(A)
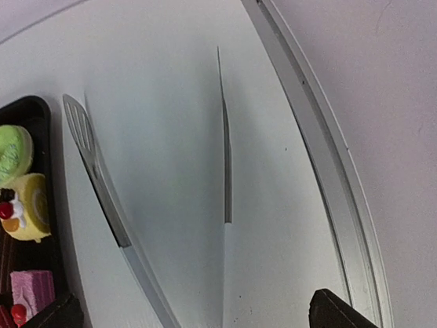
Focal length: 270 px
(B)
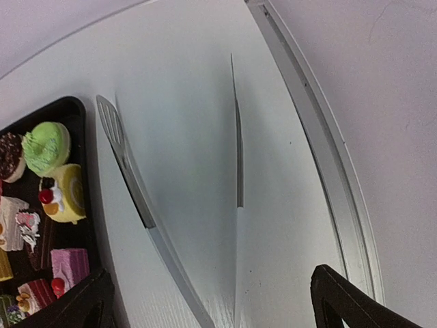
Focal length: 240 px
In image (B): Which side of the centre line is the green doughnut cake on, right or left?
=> left
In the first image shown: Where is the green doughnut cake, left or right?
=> left
